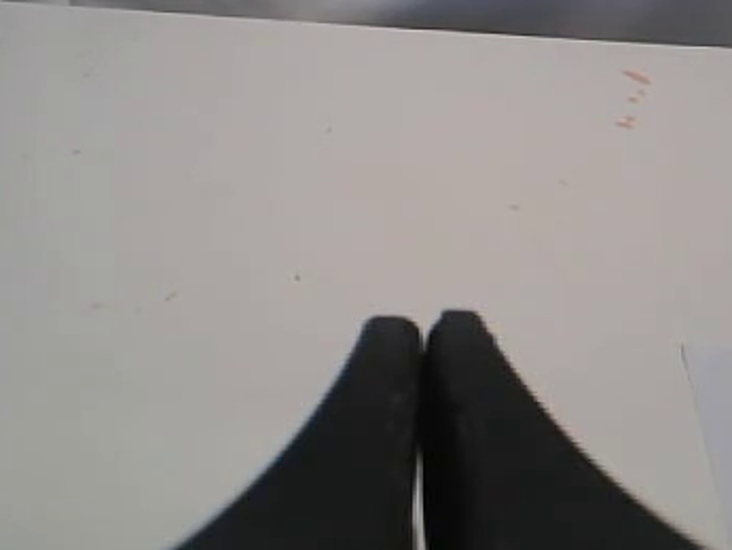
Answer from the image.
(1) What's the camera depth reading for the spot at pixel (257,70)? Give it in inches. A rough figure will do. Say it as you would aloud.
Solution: Twenty-five inches.
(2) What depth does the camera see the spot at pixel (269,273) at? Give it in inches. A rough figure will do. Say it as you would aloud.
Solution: Eighteen inches.
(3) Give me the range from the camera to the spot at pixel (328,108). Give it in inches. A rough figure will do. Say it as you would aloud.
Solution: Twenty-three inches.
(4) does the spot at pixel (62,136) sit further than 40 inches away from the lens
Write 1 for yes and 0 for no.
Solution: 0
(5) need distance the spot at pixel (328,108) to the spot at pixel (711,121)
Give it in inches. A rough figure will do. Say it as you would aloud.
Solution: Nine inches.
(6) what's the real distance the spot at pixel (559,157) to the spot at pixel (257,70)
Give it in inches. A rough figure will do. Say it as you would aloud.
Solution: Eight inches.
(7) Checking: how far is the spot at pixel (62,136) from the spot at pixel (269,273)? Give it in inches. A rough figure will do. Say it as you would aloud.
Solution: Seven inches.
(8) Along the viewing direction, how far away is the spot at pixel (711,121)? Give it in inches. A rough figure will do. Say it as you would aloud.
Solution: Twenty-three inches.
